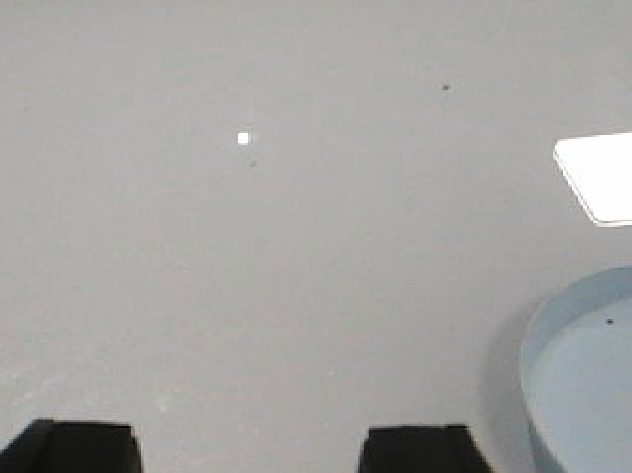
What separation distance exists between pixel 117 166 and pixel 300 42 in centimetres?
20.0

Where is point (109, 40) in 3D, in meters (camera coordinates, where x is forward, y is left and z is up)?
(0.719, 0.161, 0.153)

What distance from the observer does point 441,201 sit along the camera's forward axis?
0.59 m

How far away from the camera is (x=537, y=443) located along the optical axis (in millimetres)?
453

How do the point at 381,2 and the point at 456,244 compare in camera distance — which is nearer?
the point at 456,244

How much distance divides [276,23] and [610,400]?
0.41 metres

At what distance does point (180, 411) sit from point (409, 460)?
1.210ft

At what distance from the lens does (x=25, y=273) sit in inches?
20.85

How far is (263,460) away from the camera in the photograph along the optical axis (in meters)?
0.44

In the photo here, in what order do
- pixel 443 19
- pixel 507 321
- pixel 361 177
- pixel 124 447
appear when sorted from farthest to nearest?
pixel 443 19 > pixel 361 177 > pixel 507 321 > pixel 124 447

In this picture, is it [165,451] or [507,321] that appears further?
[507,321]

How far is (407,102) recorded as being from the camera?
2.209ft

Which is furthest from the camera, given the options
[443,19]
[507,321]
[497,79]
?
[443,19]

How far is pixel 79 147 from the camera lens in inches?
24.39

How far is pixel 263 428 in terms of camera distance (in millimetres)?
455

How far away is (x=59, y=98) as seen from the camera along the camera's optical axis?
660mm

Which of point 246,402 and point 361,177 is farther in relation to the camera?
point 361,177

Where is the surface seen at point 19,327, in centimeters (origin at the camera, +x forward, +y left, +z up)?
(49.8, 16.4, -5.0)

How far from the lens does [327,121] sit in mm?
652

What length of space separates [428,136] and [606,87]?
148 mm

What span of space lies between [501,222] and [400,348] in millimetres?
126

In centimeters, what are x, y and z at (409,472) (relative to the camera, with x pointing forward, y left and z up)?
(10.3, -1.1, -2.6)

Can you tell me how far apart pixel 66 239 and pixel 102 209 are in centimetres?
3.3
